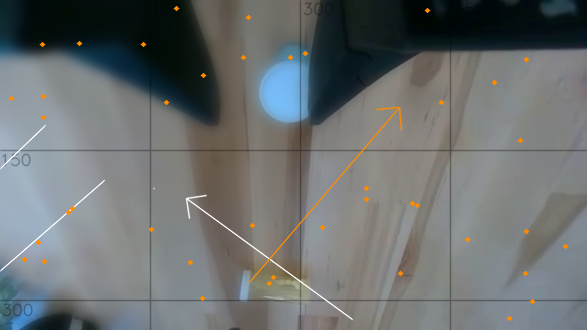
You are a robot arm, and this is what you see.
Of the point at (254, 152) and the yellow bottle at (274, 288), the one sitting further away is the yellow bottle at (274, 288).
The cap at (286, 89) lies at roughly 5.1in from the camera.
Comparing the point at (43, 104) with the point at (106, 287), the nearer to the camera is the point at (43, 104).
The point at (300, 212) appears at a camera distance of 9.6in.
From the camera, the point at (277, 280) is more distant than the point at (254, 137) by 2.9in.
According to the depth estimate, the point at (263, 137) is 8.3in from the camera.
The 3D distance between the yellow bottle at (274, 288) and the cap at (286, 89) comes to 8.5in.
